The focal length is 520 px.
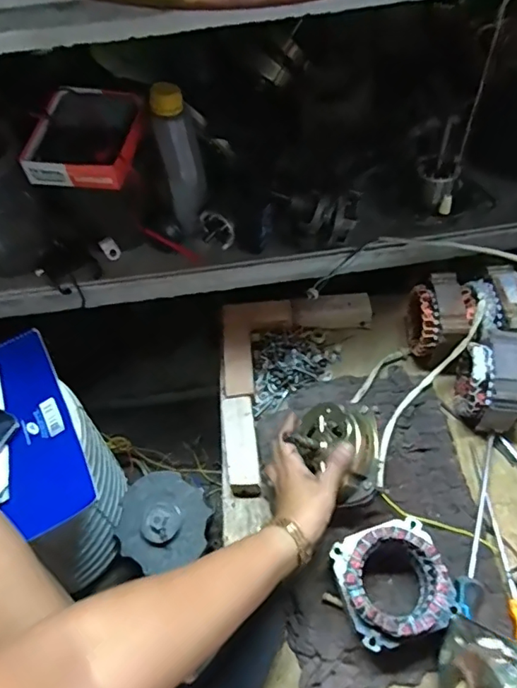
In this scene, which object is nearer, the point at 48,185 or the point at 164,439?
the point at 48,185

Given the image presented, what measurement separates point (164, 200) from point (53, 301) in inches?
8.94

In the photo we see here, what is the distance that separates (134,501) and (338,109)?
70.2 centimetres

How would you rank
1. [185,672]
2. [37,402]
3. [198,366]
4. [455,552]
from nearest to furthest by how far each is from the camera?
[185,672]
[455,552]
[37,402]
[198,366]

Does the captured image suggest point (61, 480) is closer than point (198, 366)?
Yes

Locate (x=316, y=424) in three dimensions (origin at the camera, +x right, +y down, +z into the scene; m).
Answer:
(0.071, 0.097, 0.626)

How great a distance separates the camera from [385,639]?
1.648ft

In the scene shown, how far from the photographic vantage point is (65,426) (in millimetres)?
708

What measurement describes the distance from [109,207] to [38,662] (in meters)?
0.597

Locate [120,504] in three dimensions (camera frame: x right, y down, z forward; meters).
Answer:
(-0.231, 0.268, 0.867)

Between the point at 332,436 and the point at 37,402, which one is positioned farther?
the point at 37,402

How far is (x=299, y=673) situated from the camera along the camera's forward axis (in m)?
0.554

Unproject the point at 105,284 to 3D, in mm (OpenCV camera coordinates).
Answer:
(-226, -88, 764)

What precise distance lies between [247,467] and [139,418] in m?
0.482

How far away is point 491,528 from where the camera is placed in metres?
0.617

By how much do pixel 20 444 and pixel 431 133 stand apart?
2.338ft

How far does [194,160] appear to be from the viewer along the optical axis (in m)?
0.729

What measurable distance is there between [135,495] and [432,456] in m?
0.500

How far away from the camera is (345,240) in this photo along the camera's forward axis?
76.8cm

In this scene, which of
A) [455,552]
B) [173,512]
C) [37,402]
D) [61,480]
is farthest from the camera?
[173,512]

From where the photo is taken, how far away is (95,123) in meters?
0.695

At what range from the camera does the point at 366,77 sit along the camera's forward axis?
746 millimetres

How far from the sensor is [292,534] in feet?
1.614
